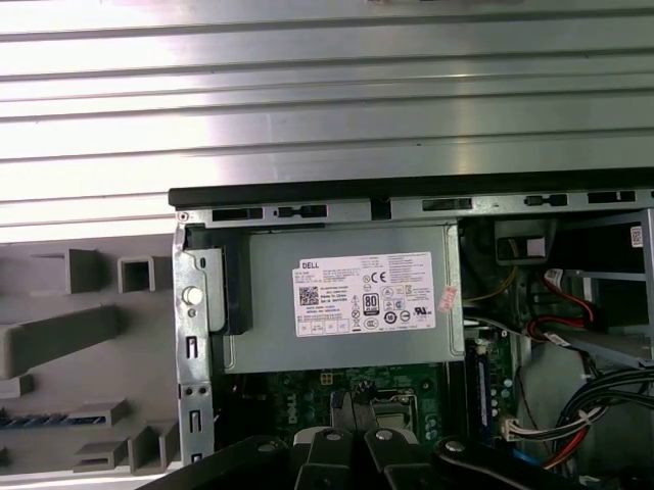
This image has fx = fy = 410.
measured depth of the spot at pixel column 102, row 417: 35.1 cm.
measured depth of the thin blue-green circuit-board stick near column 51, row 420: 35.1 cm.
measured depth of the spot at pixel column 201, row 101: 38.1 cm.
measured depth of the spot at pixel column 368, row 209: 21.5 cm.
